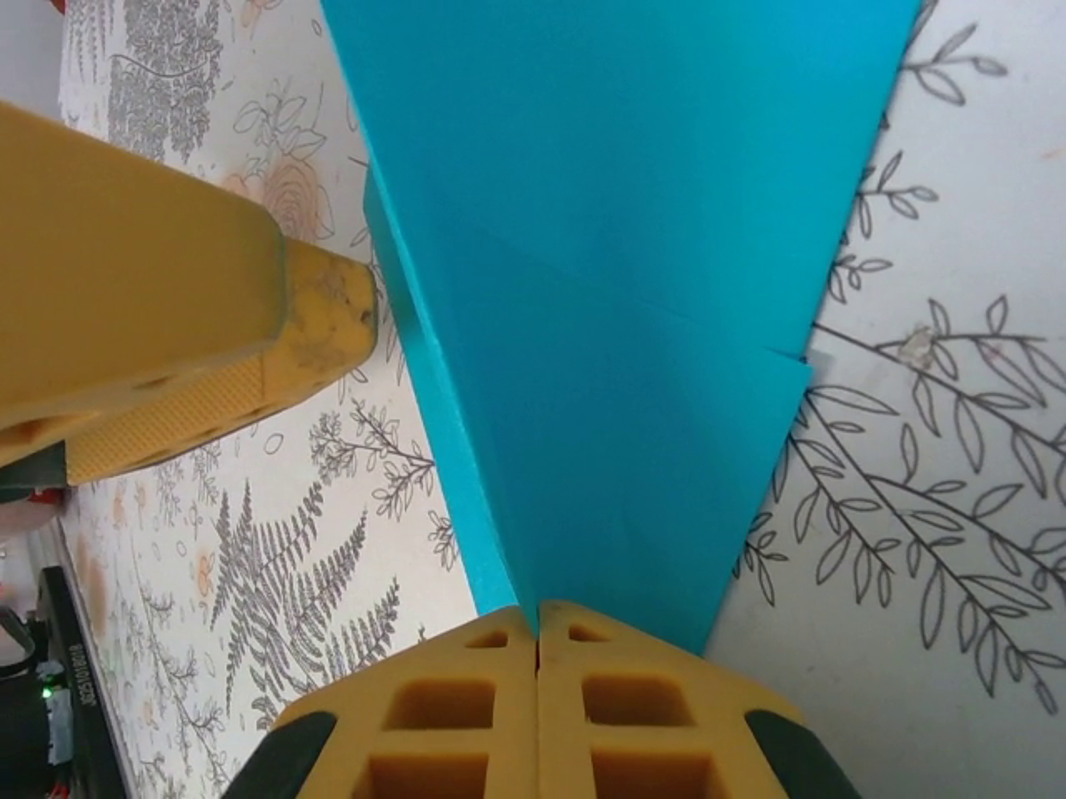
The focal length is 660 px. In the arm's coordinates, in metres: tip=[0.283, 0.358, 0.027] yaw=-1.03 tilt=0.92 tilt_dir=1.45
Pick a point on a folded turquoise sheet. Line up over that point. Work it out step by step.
Folded turquoise sheet: at (633, 333)
Spot straight below the gripper: (593, 620)
Error right in the image ~ 0.017 m
Error up in the image ~ 0.042 m
Image right, in the arm's axes = (cos(yaw), sin(yaw)) = (cos(-1.03), sin(-1.03)) = (0.515, -0.857)
Image up, in the arm's axes = (-sin(yaw), cos(yaw)) = (0.857, 0.515)
Move = error right * image right + error up * image up = 0.017 * (0.515, -0.857) + 0.042 * (0.857, 0.515) = (0.045, 0.007) m
New position = tip + move = (0.283, 0.358) + (0.045, 0.007) = (0.328, 0.365) m
Length of the move = sqrt(0.045**2 + 0.007**2) = 0.046 m
Lined up before the move (within 0.02 m)? 0.046 >= 0.02, so no
